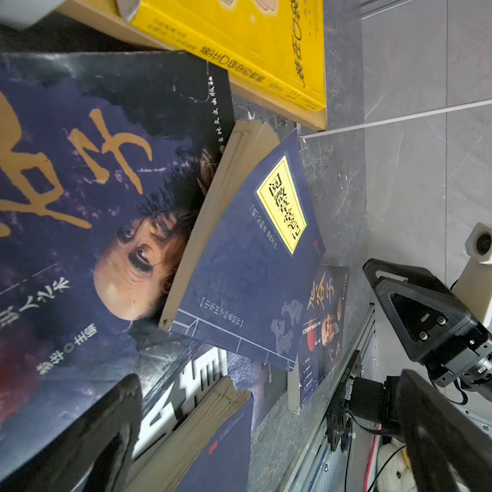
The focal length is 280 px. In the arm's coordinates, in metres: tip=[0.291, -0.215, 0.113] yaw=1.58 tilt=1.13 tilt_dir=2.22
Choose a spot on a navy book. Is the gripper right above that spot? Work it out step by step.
Navy book: at (248, 288)
Spot straight below the gripper: (145, 358)
Offset right in the picture ≈ 0.071 m
Offset up in the picture ≈ 0.027 m
Picture right, in the arm's axes = (cos(yaw), sin(yaw)) = (cos(1.58), sin(1.58)) = (-0.009, 1.000)
Picture up, in the arm's axes = (-sin(yaw), cos(yaw)) = (-1.000, -0.009)
Move = offset right × picture right + offset up × picture up = 0.071 × (-0.009, 1.000) + 0.027 × (-1.000, -0.009) = (-0.028, 0.071) m
Goal = tip + move = (0.291, -0.215) + (-0.028, 0.071) = (0.263, -0.144) m
Distance to move = √((-0.028)² + 0.071²) = 0.076 m
Lined up (within 0.02 m)? 0.076 ≥ 0.02, so no
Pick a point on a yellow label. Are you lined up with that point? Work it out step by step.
Yellow label: at (276, 192)
Spot straight below the gripper: (145, 358)
Offset right in the picture ≈ 0.080 m
Offset up in the picture ≈ 0.090 m
Picture right, in the arm's axes = (cos(yaw), sin(yaw)) = (cos(1.58), sin(1.58)) = (-0.009, 1.000)
Picture up, in the arm's axes = (-sin(yaw), cos(yaw)) = (-1.000, -0.009)
Move = offset right × picture right + offset up × picture up = 0.080 × (-0.009, 1.000) + 0.090 × (-1.000, -0.009) = (-0.091, 0.079) m
Goal = tip + move = (0.291, -0.215) + (-0.091, 0.079) = (0.200, -0.136) m
Distance to move = √((-0.091)² + 0.079²) = 0.121 m
Lined up (within 0.02 m)? 0.121 ≥ 0.02, so no
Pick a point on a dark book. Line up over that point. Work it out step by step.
Dark book: at (319, 344)
Spot straight below the gripper: (145, 358)
Offset right in the picture ≈ 0.274 m
Offset up in the picture ≈ -0.057 m (as if seen from straight overhead; perspective puts the point's pixel above the landing spot)
Picture right, in the arm's axes = (cos(yaw), sin(yaw)) = (cos(1.58), sin(1.58)) = (-0.009, 1.000)
Picture up, in the arm's axes = (-sin(yaw), cos(yaw)) = (-1.000, -0.009)
Move = offset right × picture right + offset up × picture up = 0.274 × (-0.009, 1.000) + (-0.057) × (-1.000, -0.009) = (0.055, 0.275) m
Goal = tip + move = (0.291, -0.215) + (0.055, 0.275) = (0.346, 0.060) m
Distance to move = √(0.055² + 0.275²) = 0.280 m
Lined up before moving (within 0.02 m)? 0.280 ≥ 0.02, so no
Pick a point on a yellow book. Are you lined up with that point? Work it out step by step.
Yellow book: at (262, 38)
Spot straight below the gripper: (145, 358)
Offset right in the picture ≈ 0.055 m
Offset up in the picture ≈ 0.181 m
Picture right, in the arm's axes = (cos(yaw), sin(yaw)) = (cos(1.58), sin(1.58)) = (-0.009, 1.000)
Picture up, in the arm's axes = (-sin(yaw), cos(yaw)) = (-1.000, -0.009)
Move = offset right × picture right + offset up × picture up = 0.055 × (-0.009, 1.000) + 0.181 × (-1.000, -0.009) = (-0.181, 0.053) m
Goal = tip + move = (0.291, -0.215) + (-0.181, 0.053) = (0.110, -0.162) m
Distance to move = √((-0.181)² + 0.053²) = 0.189 m
Lined up (within 0.02 m)? 0.189 ≥ 0.02, so no
